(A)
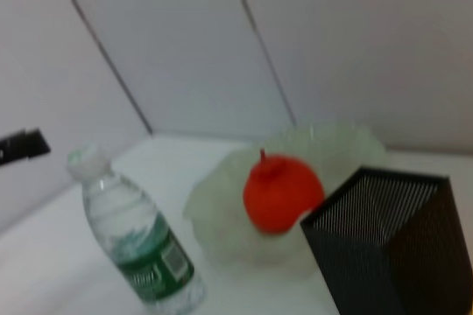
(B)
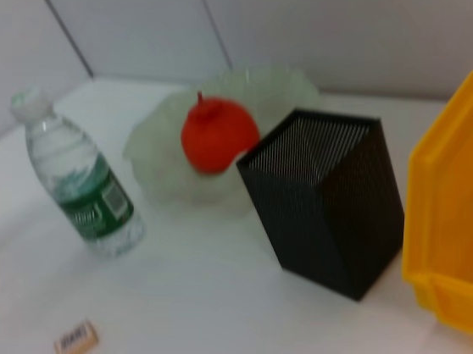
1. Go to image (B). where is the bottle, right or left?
left
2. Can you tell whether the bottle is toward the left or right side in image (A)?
left
